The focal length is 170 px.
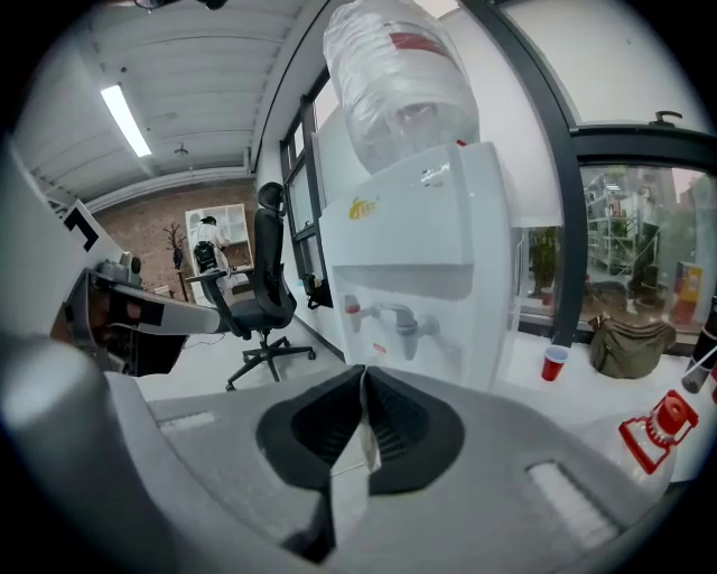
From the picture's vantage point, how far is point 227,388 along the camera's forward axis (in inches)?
33.33

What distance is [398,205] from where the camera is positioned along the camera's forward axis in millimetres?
160

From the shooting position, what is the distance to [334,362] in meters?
1.168

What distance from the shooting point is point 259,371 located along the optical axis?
1.104 metres

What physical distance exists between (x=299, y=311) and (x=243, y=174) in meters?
2.810

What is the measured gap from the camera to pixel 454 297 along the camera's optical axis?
0.166 meters

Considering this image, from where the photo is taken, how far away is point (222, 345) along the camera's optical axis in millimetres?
1524

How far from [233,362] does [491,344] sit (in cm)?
179.1

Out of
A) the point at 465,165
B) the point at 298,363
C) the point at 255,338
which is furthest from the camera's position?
the point at 255,338

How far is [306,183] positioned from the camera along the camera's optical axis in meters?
1.715

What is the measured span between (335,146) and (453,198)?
158.1 cm

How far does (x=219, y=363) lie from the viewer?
1.204 metres

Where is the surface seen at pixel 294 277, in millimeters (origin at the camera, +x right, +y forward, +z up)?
(-972, 2358, 87)

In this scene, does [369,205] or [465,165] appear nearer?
[465,165]

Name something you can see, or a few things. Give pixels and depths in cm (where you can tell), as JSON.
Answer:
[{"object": "black office chair", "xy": [263, 302], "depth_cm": 85.2}, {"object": "white window ledge", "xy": [582, 386]}, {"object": "small red cup", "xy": [552, 364]}]

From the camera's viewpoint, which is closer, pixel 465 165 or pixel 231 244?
pixel 465 165

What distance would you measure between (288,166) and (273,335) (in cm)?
230.2

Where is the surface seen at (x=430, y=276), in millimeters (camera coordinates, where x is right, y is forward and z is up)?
(79, 183, 8)
